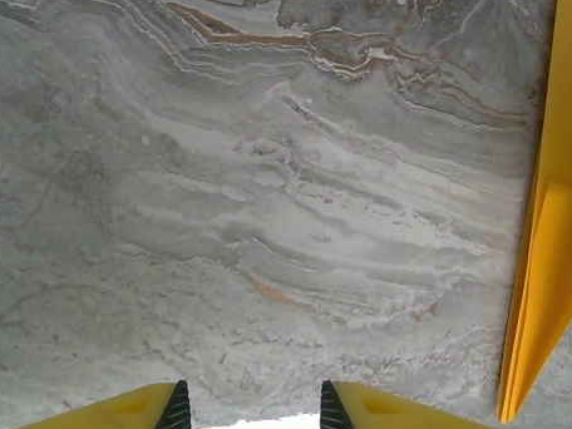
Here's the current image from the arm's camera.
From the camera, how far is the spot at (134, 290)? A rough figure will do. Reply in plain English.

The spot at (134, 290) lies at roughly 5 inches from the camera.

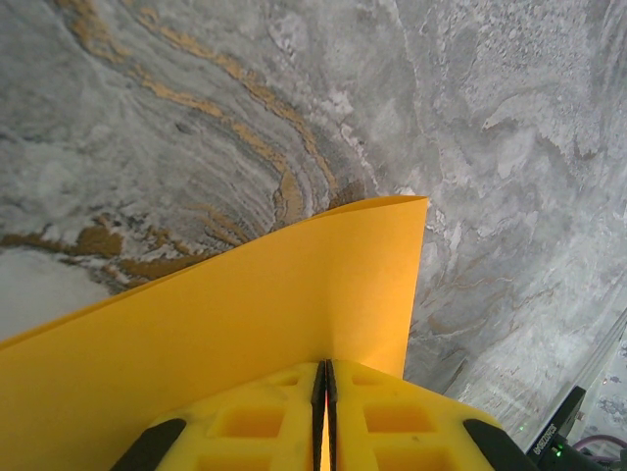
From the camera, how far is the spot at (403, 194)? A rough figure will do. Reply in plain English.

The spot at (403, 194) lies at roughly 4 inches from the camera.

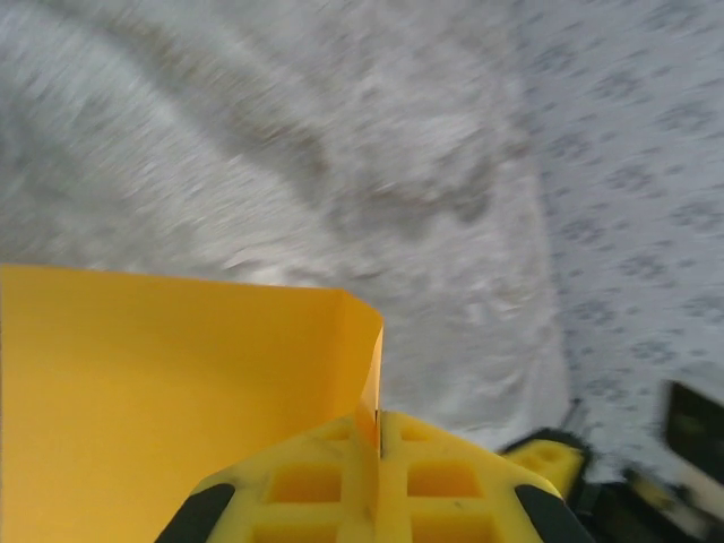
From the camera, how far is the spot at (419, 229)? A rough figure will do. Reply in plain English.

The spot at (419, 229) lies at roughly 14 inches from the camera.

